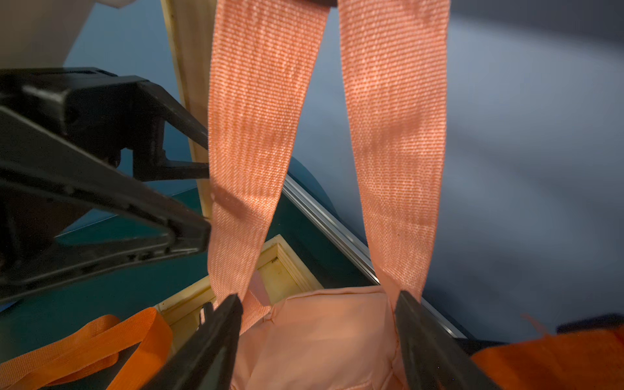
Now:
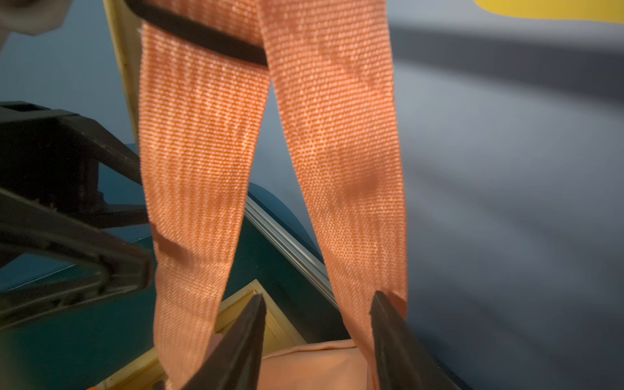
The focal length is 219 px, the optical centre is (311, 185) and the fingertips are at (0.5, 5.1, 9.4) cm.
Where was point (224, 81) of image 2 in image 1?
[286, 21]
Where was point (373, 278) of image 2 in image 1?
[406, 213]
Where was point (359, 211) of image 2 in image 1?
[400, 149]
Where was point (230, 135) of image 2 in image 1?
[286, 76]
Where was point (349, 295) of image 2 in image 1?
[380, 231]
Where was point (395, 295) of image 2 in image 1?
[425, 229]
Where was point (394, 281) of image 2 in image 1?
[426, 216]
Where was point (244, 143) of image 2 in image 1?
[298, 84]
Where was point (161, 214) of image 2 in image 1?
[223, 148]
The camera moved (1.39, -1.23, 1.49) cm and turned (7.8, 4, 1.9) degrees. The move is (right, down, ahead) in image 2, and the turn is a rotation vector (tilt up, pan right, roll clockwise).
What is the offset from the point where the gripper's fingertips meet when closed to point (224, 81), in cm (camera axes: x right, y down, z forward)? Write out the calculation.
Same point in image 1: (286, 21)
Lens distortion: small
With the camera's turn undone = (286, 21) rotated by (-7.8, -4, -1.9) degrees = (269, 63)
Shift in x = 269 − 224 = 45 px
Pixels from centre = 269 − 311 = -42 px
Depth = (focal length × move right − pixels from centre × move ahead) ÷ shift = (219 × 1.39 − (-42) × 1.49) ÷ 45 = (304.41 − (-62.58)) ÷ 45 = 366.99 ÷ 45 = 8.2 cm
Right of the camera ≈ -3.2 cm
Down from the camera ≈ -3.6 cm
Offset = (right, down, depth) − fingertips = (-3.2, -3.6, 8.2) − (0.5, 5.1, 9.4) = (-3.7, -8.7, -1.2) cm
Would the fingertips close on that exact spot? no
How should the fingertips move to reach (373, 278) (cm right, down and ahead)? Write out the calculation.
Same point in image 1: (406, 213)
Lens distortion: small, but non-square pixels can throw off triangulation
Estimated depth ≈ 9.5 cm
Right of the camera ≈ 2.7 cm
Down from the camera ≈ 3.8 cm
Offset = (right, down, depth) − fingertips = (2.7, 3.8, 9.5) − (0.5, 5.1, 9.4) = (2.2, -1.3, 0.1) cm
Would the fingertips close on that exact spot? maybe
